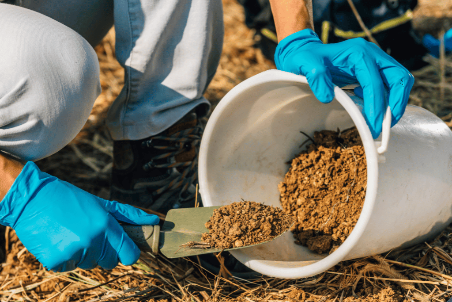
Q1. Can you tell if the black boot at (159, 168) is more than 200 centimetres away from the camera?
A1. No.

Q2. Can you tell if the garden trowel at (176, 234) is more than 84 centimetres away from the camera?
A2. No.

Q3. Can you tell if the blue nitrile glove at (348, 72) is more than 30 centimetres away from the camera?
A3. Yes.

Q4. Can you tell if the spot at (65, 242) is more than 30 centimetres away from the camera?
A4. Yes.

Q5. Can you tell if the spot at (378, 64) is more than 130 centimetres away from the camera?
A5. No.

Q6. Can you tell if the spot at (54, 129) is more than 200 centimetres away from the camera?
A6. No.

